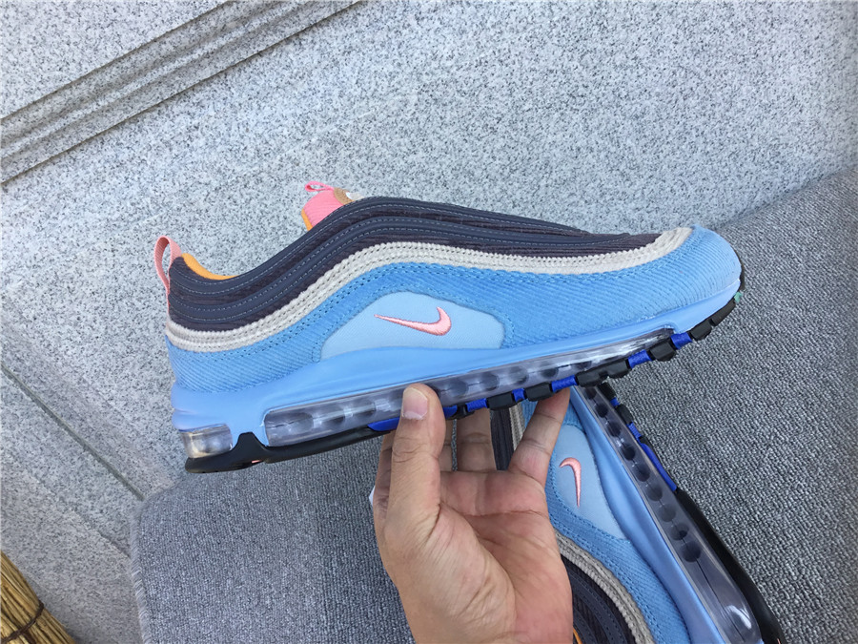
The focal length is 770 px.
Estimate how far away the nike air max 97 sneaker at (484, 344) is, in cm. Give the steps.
Edge pixels: (173, 388), (736, 253)
Actual size across the line of sight ~ 28.8 cm
Size in pixels = sqrt((736 - 173)**2 + (388 - 253)**2) = 579 px
Distance = focal length * actual size / size in pixels = 770 * 28.8 / 579 = 38.3 cm
